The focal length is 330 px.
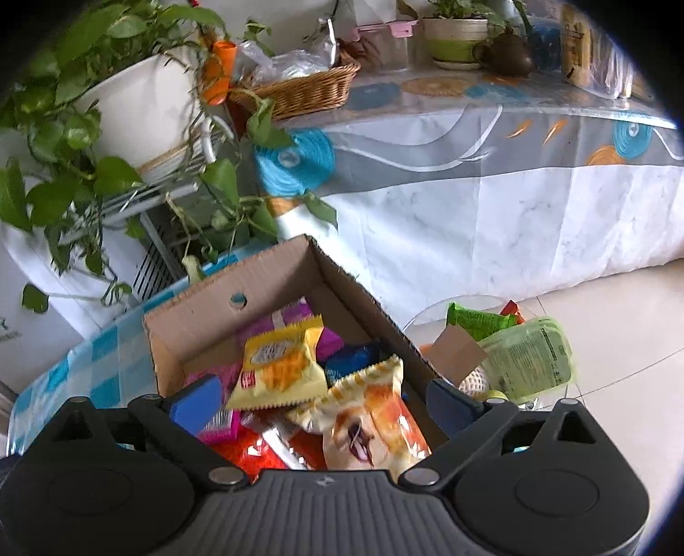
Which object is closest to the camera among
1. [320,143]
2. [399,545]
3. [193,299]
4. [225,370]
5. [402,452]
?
[399,545]

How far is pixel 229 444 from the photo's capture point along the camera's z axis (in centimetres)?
18.9

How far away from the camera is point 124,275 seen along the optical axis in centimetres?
55.2

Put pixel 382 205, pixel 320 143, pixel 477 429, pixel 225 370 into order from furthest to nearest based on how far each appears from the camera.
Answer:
pixel 382 205 > pixel 320 143 > pixel 225 370 > pixel 477 429

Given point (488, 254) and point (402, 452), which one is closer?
point (402, 452)

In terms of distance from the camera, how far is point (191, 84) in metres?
0.347

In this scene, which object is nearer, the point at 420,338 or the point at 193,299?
the point at 193,299

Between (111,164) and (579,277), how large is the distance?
0.833 m

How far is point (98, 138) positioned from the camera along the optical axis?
27.7cm

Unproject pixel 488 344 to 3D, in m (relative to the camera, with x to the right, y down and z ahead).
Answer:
(0.219, 0.097, 0.463)

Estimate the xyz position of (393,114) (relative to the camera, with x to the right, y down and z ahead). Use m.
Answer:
(0.067, -0.208, 0.392)

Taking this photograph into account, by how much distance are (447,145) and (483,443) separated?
16.58 inches

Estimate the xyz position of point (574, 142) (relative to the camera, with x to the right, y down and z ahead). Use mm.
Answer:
(359, -210, 401)

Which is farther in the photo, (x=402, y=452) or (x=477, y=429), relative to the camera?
(x=402, y=452)

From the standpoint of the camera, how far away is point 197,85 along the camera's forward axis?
35.9 cm

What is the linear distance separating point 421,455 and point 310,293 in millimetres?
227

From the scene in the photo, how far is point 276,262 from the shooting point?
1.094 ft

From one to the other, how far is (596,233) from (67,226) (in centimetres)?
89.0

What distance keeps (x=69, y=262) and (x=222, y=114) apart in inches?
13.11

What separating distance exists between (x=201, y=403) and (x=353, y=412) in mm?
100

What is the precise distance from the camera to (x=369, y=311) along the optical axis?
287 mm

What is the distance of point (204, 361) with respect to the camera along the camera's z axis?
326 millimetres

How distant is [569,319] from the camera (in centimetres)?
59.3
